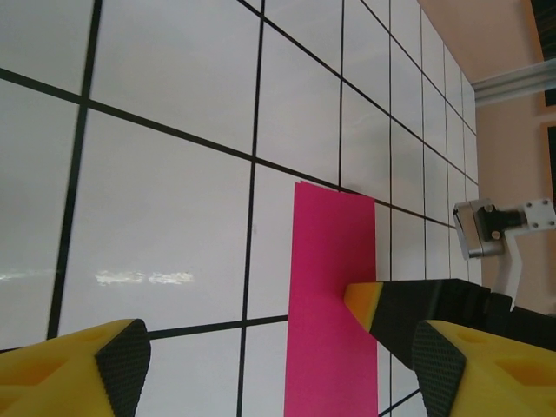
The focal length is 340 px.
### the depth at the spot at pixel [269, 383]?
0.214 m.

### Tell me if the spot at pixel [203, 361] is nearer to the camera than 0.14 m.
No.

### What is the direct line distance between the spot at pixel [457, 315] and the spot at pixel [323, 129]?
0.164 m.

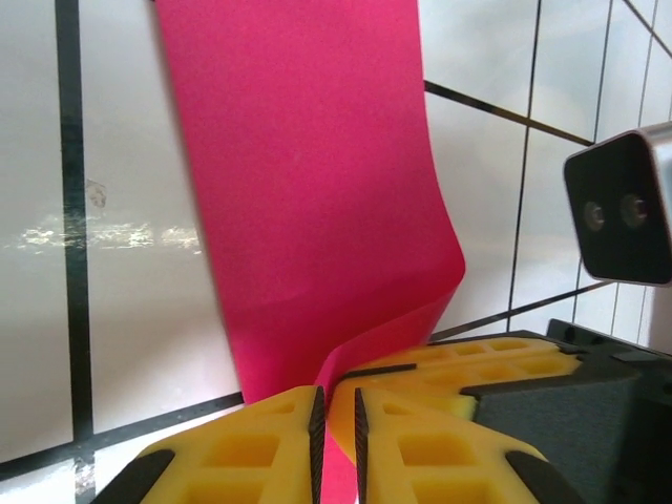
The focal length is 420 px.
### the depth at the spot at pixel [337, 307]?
0.133 m.

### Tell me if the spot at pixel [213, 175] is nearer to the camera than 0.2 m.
Yes.

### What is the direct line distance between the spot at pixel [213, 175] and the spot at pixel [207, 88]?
0.021 m.

